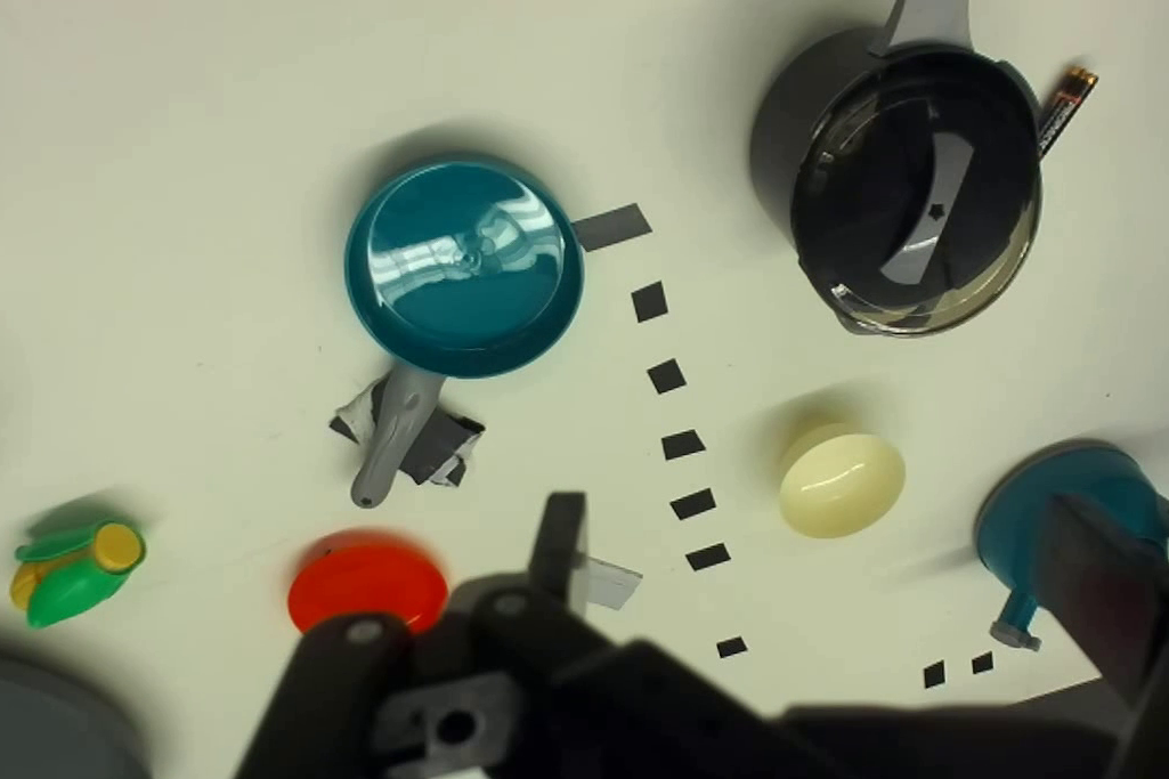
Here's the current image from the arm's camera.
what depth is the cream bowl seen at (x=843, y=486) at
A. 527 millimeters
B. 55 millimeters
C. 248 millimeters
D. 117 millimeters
A
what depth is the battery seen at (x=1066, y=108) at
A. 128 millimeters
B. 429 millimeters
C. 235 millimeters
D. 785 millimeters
B
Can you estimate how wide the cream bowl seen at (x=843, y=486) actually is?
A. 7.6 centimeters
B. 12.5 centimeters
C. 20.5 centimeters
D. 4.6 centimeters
A
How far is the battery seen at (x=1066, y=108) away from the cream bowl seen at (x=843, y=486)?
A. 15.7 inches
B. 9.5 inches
B
